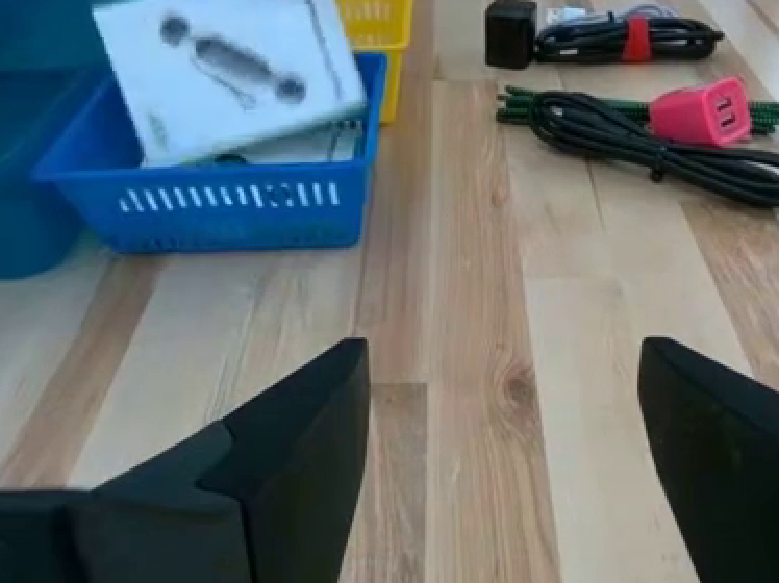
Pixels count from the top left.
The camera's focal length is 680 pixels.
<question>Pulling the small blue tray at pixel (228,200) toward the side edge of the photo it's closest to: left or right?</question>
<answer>left</answer>
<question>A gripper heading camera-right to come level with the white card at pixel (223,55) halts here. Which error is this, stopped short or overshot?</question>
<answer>overshot</answer>
